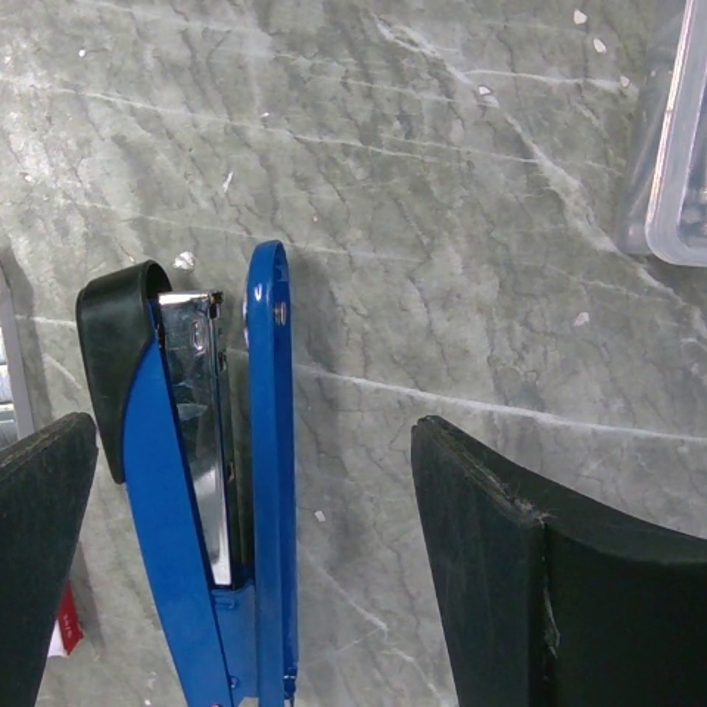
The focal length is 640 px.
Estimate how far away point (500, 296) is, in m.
0.207
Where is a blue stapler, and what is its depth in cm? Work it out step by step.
Location: (211, 507)
Opposite edges: (115, 479), (293, 473)
Span in the image = sqrt((293 - 115)^2 + (479 - 473)^2) = 178 px
Physical span: about 5.6 cm
Depth = focal length * physical span / span in the image = 640 * 5.6 / 178 = 20.1 cm
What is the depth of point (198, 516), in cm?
19.7
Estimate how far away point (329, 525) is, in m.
0.220
